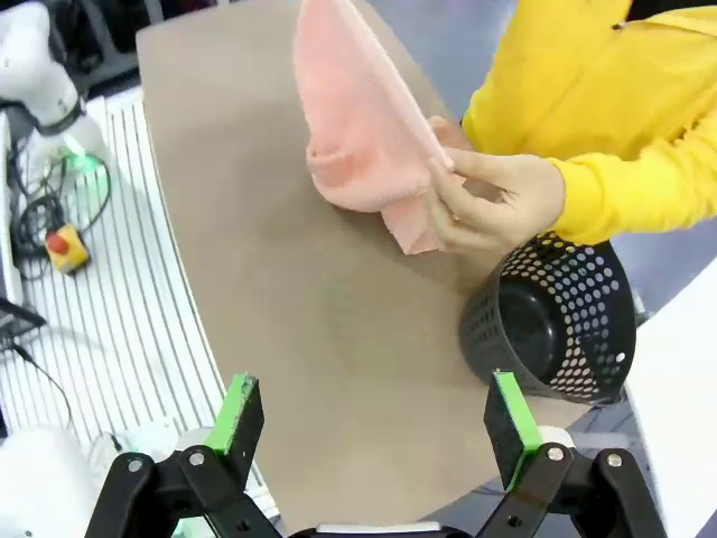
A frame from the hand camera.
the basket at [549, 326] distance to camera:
67.8 cm.
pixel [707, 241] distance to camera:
205.1 cm.
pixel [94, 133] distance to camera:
78.6 cm.
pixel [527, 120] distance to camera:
64.1 cm.
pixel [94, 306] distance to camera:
70.6 cm.
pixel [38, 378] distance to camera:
63.9 cm.
